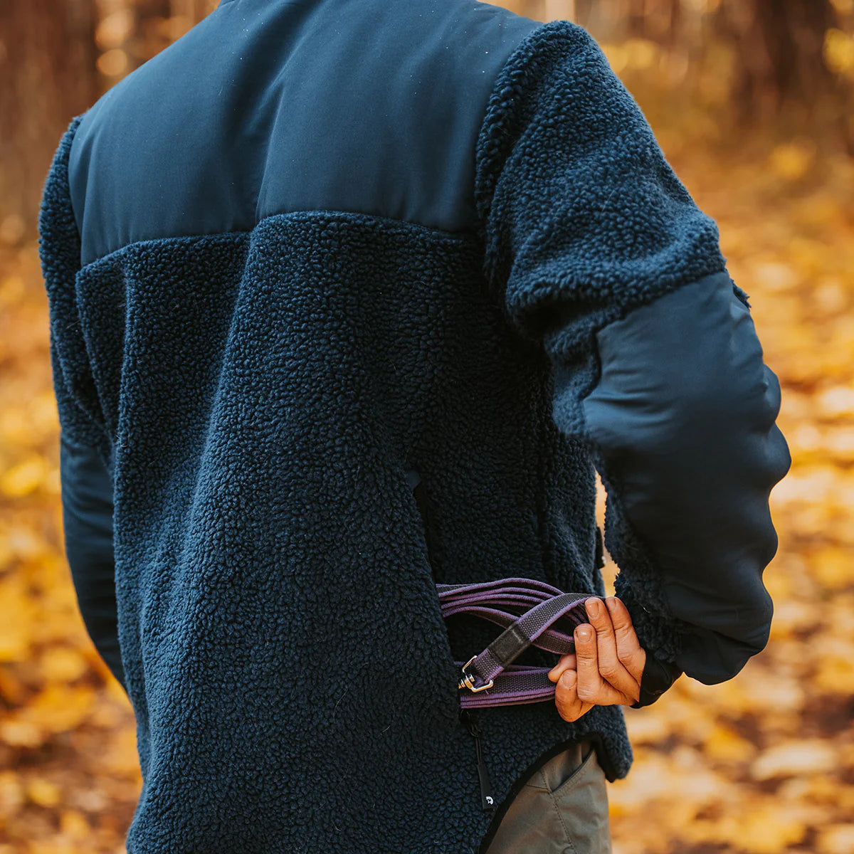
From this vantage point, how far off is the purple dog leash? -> Somewhere near 95.8 centimeters.
